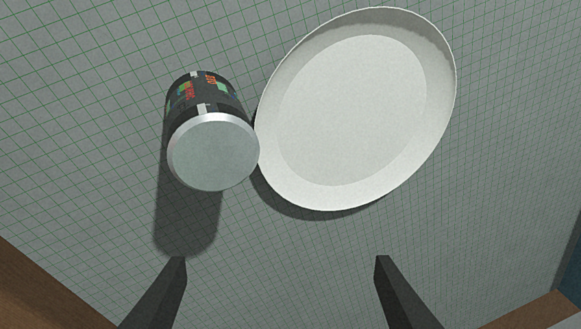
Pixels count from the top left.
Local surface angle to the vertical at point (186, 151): 90 degrees
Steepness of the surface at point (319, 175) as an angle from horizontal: 0 degrees
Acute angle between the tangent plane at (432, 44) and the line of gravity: 61 degrees
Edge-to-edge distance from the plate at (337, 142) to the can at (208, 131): 1.6 cm
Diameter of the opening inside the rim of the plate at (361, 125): 26.4 cm
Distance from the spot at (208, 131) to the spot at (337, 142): 21.6 cm
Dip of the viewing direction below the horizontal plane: 52 degrees
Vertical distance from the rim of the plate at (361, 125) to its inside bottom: 1.7 cm
